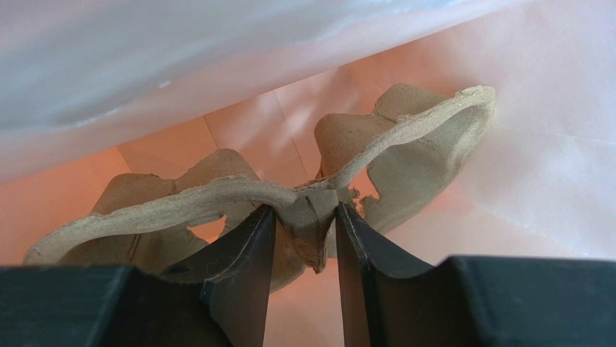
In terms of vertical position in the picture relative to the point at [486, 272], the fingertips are further up.
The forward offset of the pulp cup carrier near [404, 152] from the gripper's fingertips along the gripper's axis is 27 mm.
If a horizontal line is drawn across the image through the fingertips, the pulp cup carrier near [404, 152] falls above it.
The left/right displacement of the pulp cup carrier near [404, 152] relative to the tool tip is 52 mm to the right.
